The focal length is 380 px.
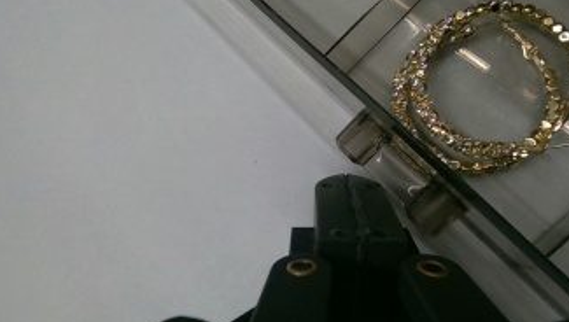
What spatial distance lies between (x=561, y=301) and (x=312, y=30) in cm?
10.1

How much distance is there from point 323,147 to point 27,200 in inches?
4.52

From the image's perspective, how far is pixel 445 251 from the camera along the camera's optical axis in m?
0.095

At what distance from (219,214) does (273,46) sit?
5.7 centimetres

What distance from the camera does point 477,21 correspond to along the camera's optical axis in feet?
0.346

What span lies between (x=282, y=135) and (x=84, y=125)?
79 mm

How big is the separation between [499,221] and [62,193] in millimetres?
144

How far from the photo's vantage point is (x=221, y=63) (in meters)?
0.131

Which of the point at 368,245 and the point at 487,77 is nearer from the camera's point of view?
the point at 368,245

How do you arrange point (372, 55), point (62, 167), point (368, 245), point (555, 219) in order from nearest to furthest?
point (368, 245)
point (555, 219)
point (372, 55)
point (62, 167)

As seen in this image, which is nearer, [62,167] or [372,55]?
[372,55]

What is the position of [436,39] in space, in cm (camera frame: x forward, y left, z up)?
(10.6, -4.3, 3.4)

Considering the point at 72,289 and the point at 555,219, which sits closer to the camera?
the point at 555,219

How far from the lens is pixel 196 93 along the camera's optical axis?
5.20 inches

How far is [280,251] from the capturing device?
0.110 m

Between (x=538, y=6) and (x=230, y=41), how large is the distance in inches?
3.66

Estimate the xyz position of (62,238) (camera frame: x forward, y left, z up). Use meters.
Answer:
(0.138, 0.079, -0.028)

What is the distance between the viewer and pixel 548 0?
0.101 m

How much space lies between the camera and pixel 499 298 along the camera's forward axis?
3.53 inches

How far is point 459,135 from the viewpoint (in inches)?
3.87

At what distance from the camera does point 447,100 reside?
10.4 centimetres

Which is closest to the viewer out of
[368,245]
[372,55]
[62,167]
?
[368,245]

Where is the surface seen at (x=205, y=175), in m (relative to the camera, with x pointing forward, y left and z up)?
(0.124, 0.025, -0.005)
